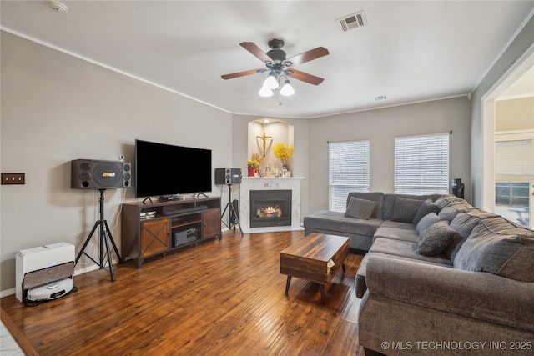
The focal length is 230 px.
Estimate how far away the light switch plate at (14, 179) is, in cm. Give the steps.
Endpoints: (1, 178), (25, 178)
Physical span ≈ 24.8 cm
Span in pixels = 25 − 1 = 24 px
Distance from the camera = focal length × physical span ÷ span in pixels = 230 × 24.8 ÷ 24 = 237.7 cm
